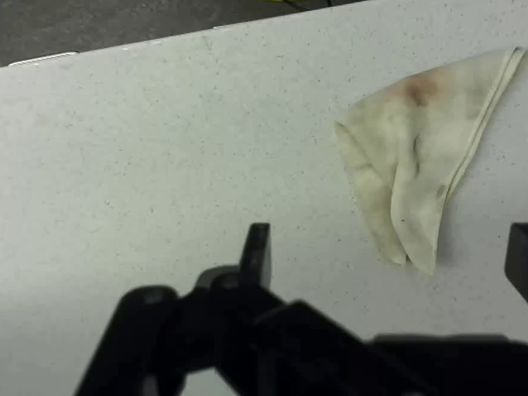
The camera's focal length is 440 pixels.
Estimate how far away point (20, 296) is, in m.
0.546
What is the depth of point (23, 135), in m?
0.494
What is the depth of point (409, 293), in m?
0.528
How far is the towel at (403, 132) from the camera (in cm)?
48.4
